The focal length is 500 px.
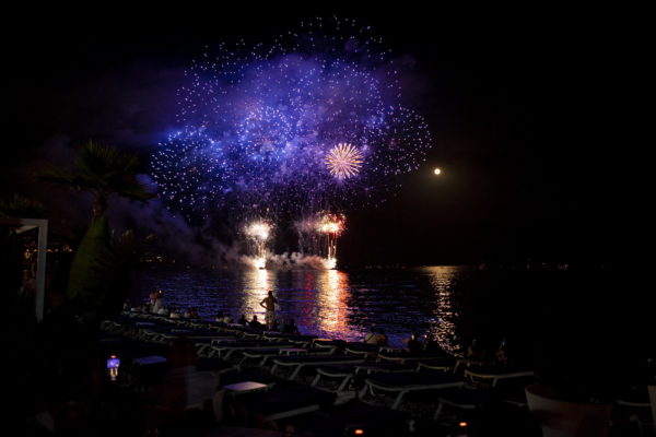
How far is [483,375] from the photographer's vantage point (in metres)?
8.77

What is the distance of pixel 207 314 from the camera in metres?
66.9

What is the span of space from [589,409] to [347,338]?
148ft

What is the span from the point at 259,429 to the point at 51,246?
691 centimetres

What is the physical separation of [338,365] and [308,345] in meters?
4.63

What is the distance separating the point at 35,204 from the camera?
11.6m

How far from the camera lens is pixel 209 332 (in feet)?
45.6

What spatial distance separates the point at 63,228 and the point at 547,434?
8173 mm

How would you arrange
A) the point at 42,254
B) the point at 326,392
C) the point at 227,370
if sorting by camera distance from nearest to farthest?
the point at 42,254 < the point at 326,392 < the point at 227,370

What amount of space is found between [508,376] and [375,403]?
2484mm

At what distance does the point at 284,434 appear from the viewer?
4.19 metres

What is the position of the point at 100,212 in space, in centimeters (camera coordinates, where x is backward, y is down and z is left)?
(-915, -11, 416)

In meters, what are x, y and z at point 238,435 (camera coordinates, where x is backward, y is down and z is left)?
(-4.30, 1.87, 0.77)

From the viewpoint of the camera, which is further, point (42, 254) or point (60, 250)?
point (60, 250)

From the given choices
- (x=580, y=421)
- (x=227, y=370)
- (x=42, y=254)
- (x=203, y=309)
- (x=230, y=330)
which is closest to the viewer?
(x=580, y=421)

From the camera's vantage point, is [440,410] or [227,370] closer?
[440,410]

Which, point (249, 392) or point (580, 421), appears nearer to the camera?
point (580, 421)

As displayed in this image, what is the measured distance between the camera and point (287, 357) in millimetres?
9438

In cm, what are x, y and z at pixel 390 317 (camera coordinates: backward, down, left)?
(-6806, 1345, -854)

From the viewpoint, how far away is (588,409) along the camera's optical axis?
3471mm

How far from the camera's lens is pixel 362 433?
3846 mm

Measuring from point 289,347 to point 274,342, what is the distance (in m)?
1.49

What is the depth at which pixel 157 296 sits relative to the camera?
23625mm
